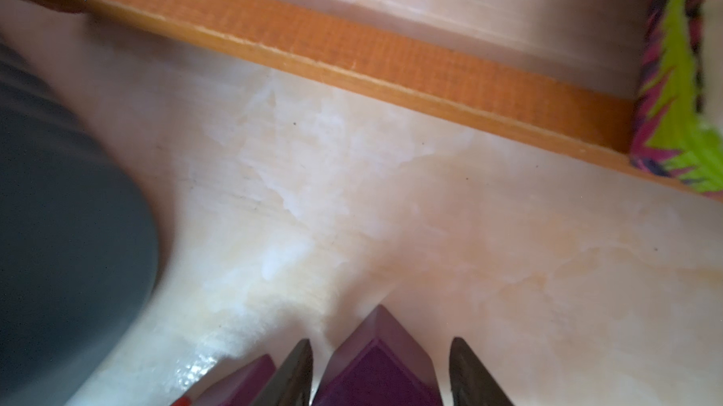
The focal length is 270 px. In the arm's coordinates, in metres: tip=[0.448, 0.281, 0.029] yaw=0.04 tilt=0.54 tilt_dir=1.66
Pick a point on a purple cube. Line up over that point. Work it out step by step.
Purple cube: at (377, 404)
Spot straight below the gripper: (379, 355)
Gap right in the image ≈ 0.000 m
Gap up in the image ≈ -0.004 m
Image right, in the arm's axes = (cos(yaw), sin(yaw)) = (cos(0.04), sin(0.04)) = (0.999, 0.040)
Image up, in the arm's axes = (-sin(yaw), cos(yaw)) = (-0.040, 0.999)
Move = gap right × image right + gap up × image up = 0.000 × (0.999, 0.040) + (-0.004) × (-0.040, 0.999) = (0.000, -0.004) m
New position = tip + move = (0.448, 0.281) + (0.000, -0.004) = (0.448, 0.277) m
Length of the move = √(0.000² + (-0.004)²) = 0.004 m
Lined up already (within 0.02 m)? 0.004 < 0.02, so yes
